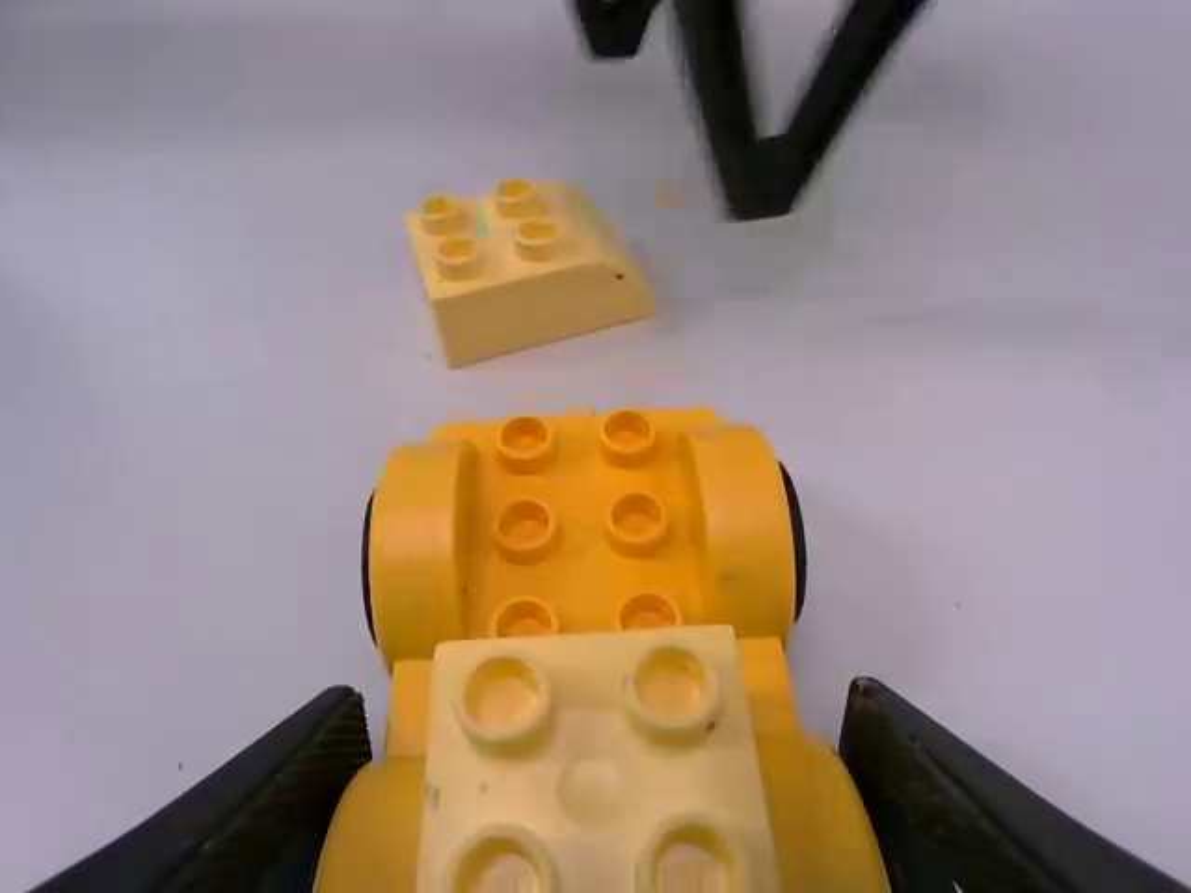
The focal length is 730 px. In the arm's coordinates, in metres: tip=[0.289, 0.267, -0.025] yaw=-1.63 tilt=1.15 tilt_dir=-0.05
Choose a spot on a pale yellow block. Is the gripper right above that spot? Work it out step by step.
Pale yellow block: at (592, 791)
Where the gripper would land: (603, 722)
Error right in the image: about 0.000 m
Error up in the image: about -0.015 m
Image right, in the arm's axes = (cos(yaw), sin(yaw)) = (cos(-1.63), sin(-1.63)) = (-0.059, -0.998)
Image up, in the arm's axes = (-sin(yaw), cos(yaw)) = (0.998, -0.059)
Move = error right * image right + error up * image up = 0.000 * (-0.059, -0.998) + (-0.015) * (0.998, -0.059) = (-0.015, 0.001) m
Target = tip + move = (0.289, 0.267) + (-0.015, 0.001) = (0.274, 0.268) m
Distance to move = sqrt((-0.015)^2 + 0.001^2) = 0.015 m
Lined up (within 0.02 m)? 0.015 < 0.02, so yes
